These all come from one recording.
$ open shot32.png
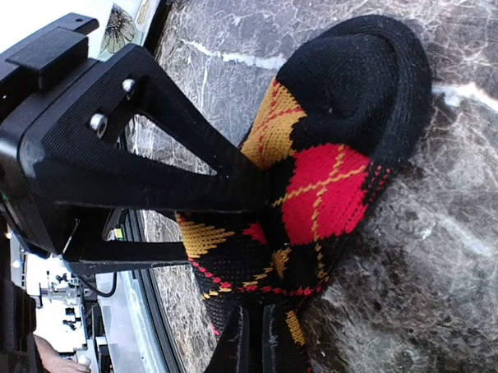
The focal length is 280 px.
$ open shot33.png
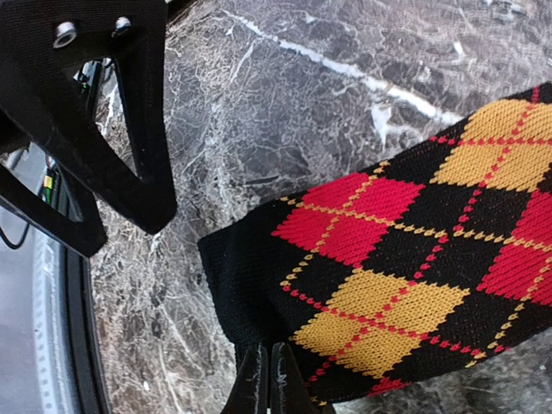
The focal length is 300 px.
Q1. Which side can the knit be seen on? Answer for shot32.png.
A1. right

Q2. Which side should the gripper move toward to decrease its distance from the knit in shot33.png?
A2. right

